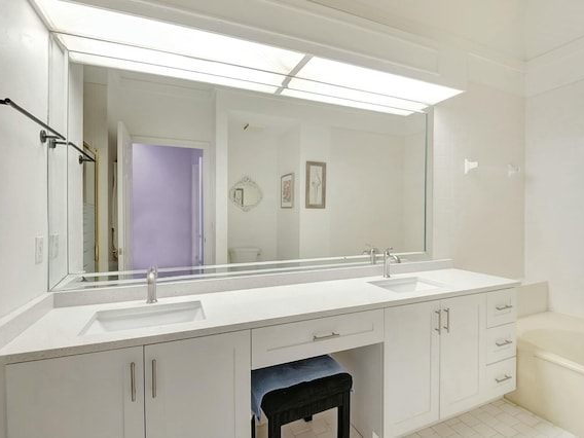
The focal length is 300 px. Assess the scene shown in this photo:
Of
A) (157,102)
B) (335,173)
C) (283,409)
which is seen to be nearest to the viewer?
(283,409)

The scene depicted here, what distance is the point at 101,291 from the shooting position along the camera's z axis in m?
1.44

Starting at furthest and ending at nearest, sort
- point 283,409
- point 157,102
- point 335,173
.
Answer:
1. point 335,173
2. point 157,102
3. point 283,409

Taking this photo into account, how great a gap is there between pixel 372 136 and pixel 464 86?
76 centimetres

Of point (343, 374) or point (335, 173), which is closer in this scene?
point (343, 374)

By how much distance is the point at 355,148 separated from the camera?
216cm

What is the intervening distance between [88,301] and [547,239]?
3.41 metres

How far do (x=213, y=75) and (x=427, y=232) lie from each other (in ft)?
6.22

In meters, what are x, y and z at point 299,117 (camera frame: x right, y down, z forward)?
(0.06, -0.67, 1.97)

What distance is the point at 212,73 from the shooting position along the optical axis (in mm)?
1701

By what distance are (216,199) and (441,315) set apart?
1.41 meters

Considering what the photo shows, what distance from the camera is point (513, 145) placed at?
2.63 m

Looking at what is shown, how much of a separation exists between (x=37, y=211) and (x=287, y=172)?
1.24 m

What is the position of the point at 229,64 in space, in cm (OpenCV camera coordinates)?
(-34, -86, 166)

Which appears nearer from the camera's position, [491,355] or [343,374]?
[343,374]

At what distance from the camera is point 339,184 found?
210 cm

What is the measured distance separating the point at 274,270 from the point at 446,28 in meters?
2.18

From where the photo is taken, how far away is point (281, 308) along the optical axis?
4.37ft

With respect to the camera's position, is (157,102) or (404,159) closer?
(157,102)

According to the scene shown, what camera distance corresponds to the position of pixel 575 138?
2.34 meters

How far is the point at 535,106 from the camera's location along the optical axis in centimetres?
261

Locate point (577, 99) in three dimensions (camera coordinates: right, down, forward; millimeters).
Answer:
(2353, -986, 2323)

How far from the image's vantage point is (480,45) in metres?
2.36
